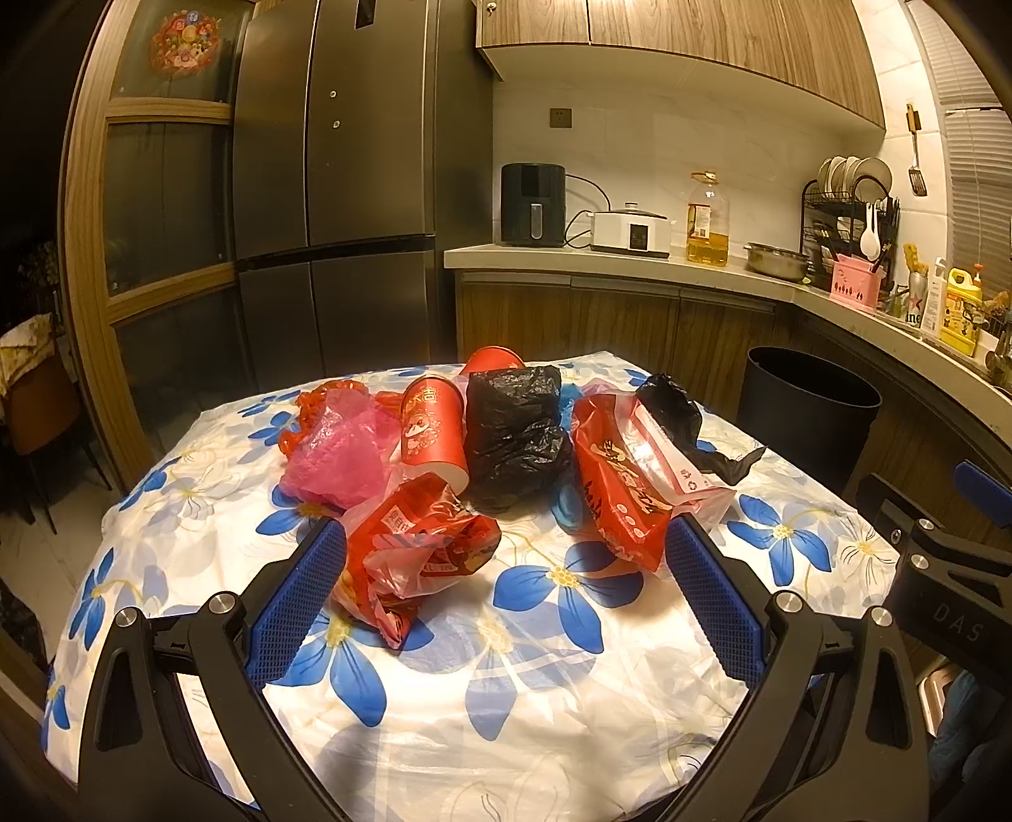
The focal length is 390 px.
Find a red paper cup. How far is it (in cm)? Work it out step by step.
Location: (434, 403)
Opposite edges: (402, 438), (462, 433)
Size in pixels = √((462 − 402)² + (438 − 433)²) = 60 px
Actual size ≈ 4.7 cm
Depth = focal length × actual size ÷ size in pixels = 390 × 4.7 ÷ 60 = 30.6 cm
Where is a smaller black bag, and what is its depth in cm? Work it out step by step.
Location: (518, 449)
Opposite edges: (516, 369), (519, 501)
Size in pixels = √((519 − 516)² + (501 − 369)²) = 132 px
Actual size ≈ 10.4 cm
Depth = focal length × actual size ÷ size in pixels = 390 × 10.4 ÷ 132 = 30.7 cm
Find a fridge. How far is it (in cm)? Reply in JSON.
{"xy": [364, 132], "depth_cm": 75.3}
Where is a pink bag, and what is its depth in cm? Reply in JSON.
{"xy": [339, 466], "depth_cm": 21.8}
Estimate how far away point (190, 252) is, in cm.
89.9
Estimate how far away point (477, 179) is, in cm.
117.8
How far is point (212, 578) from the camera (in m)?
0.19
